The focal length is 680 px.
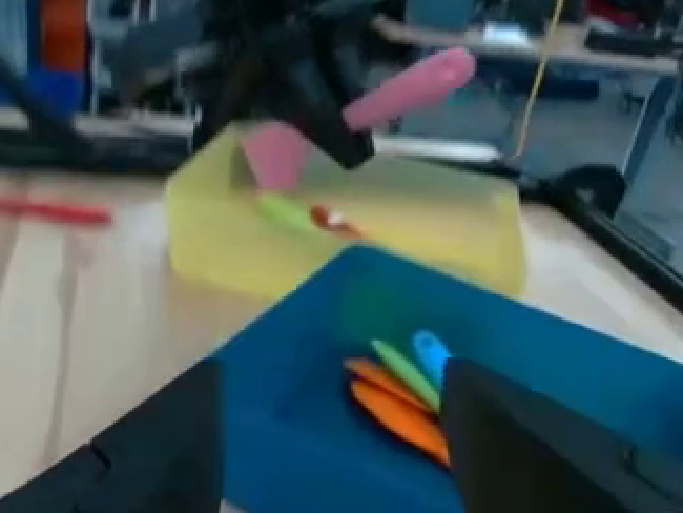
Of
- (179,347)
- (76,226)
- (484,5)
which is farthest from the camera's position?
(484,5)

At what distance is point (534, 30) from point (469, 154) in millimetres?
1939

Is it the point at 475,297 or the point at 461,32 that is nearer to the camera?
the point at 475,297

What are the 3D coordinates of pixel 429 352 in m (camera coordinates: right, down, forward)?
(0.049, 0.055, 0.396)

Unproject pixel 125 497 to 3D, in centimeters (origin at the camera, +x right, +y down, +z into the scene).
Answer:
(-2.0, 2.2, 6.0)

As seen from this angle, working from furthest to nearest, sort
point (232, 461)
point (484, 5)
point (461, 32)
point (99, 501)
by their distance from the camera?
1. point (484, 5)
2. point (461, 32)
3. point (232, 461)
4. point (99, 501)

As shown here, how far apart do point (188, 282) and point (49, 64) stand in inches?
91.44

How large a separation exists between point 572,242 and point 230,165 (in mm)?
347

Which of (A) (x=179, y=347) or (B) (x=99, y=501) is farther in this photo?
(A) (x=179, y=347)

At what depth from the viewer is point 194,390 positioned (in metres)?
0.090

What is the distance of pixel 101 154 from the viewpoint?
0.614m

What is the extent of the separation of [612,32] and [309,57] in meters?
2.545

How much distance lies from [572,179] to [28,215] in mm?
562

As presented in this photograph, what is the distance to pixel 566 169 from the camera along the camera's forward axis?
2.547ft

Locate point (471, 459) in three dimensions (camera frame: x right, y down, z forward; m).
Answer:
(0.018, 0.028, 0.095)

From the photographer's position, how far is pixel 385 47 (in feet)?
8.135

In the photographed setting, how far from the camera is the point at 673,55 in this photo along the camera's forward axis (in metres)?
2.609

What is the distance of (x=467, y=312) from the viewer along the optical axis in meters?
0.436

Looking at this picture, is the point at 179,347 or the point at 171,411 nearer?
the point at 171,411

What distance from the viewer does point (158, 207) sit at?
1.939 feet

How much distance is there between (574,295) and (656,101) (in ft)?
8.425

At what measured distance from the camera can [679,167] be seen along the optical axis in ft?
11.017

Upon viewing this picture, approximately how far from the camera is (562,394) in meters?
0.423
